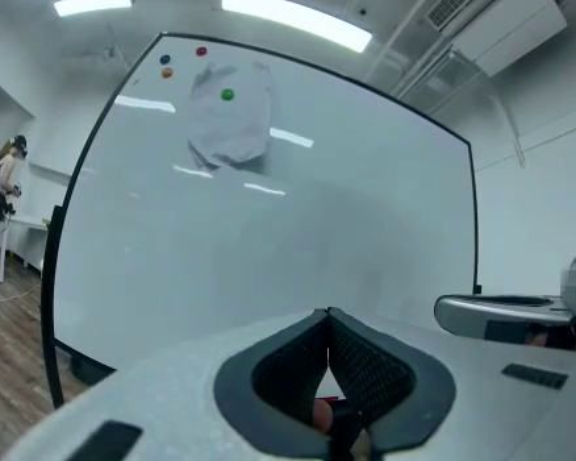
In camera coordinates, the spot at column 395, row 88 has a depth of 1.62 m.
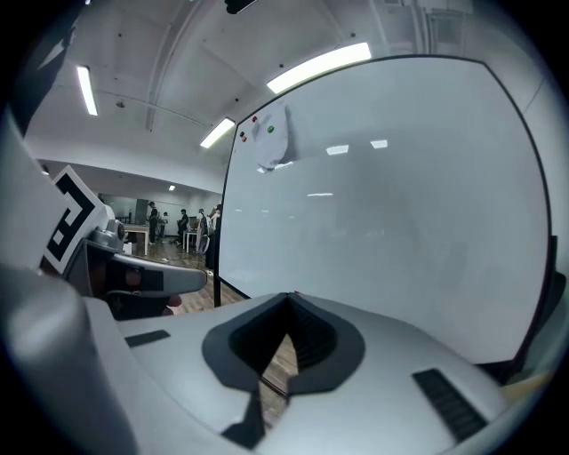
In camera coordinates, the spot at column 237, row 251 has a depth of 0.55 m.
